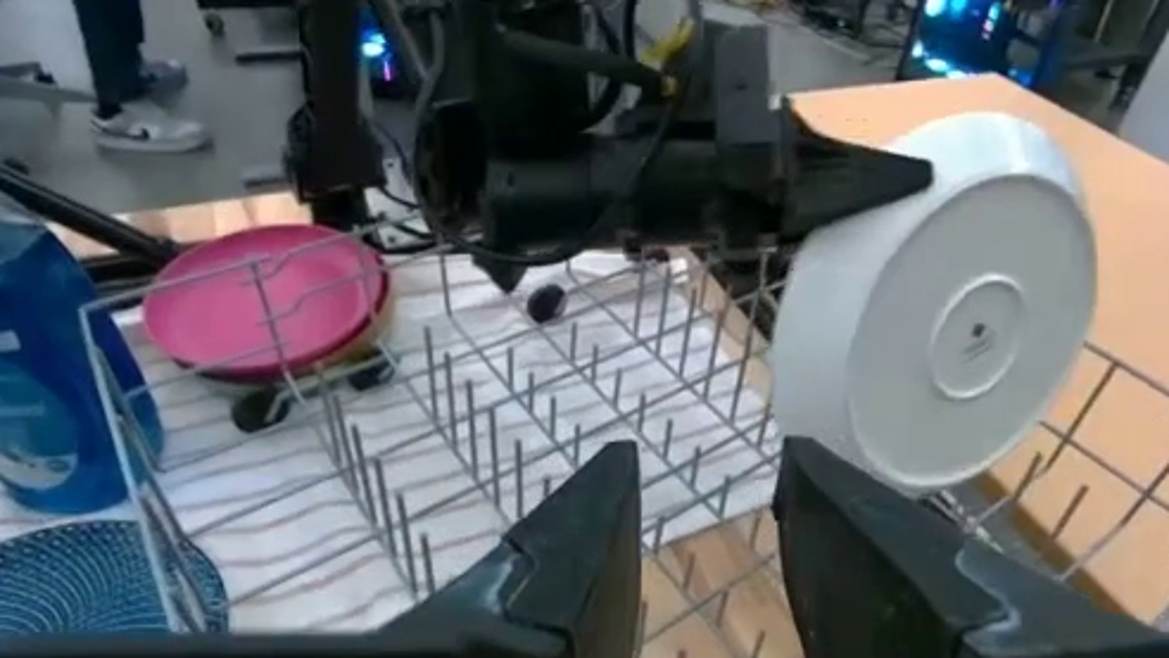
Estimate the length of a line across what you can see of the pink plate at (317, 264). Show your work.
Actual size ≈ 19.4 cm
Opposite edges: (146, 300), (381, 300)
Apparent size = 381 - 146 = 235 px
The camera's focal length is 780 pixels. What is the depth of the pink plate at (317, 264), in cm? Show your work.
Distance = focal length · actual size / apparent size = 780 · 19.4 / 235 = 64.4 cm
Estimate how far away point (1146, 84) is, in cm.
311.4
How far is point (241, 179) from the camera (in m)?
2.182
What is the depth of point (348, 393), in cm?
65.7
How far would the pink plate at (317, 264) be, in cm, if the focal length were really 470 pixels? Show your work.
Distance = focal length · actual size / apparent size = 470 · 19.4 / 235 = 38.8 cm
